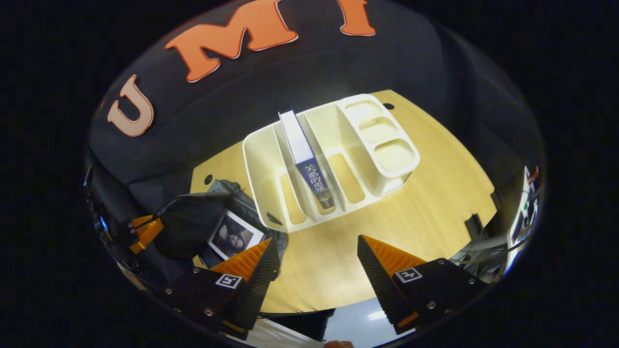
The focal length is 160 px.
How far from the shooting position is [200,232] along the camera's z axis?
0.357 m

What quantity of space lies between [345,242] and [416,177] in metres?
0.284

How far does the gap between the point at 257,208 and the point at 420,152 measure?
19.62 inches

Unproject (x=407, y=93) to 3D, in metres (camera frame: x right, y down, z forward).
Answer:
(0.558, -0.556, 0.630)

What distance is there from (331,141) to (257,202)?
28.2 centimetres

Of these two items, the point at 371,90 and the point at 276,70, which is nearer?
the point at 276,70

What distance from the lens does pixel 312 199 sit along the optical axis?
0.424 meters

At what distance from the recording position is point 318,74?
46.3cm

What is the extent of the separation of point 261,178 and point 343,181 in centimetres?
22.0

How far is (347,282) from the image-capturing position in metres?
0.292

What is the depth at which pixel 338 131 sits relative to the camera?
1.352 ft

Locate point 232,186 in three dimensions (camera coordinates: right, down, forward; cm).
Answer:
(-28.2, 3.4, 50.4)

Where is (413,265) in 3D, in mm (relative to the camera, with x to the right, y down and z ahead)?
(70, 68, 72)

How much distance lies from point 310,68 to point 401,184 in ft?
1.746

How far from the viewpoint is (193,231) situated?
32.8 cm

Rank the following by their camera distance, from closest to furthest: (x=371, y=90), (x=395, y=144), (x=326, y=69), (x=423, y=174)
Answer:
(x=395, y=144)
(x=423, y=174)
(x=326, y=69)
(x=371, y=90)

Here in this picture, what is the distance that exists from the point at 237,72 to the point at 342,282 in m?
0.757

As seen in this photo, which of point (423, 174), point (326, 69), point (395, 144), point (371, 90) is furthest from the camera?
point (371, 90)

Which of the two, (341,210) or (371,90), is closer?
(341,210)

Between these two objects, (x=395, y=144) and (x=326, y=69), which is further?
(x=326, y=69)

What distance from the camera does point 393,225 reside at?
1.088 ft

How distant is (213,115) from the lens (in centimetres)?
45.3

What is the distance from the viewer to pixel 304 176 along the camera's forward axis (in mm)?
231
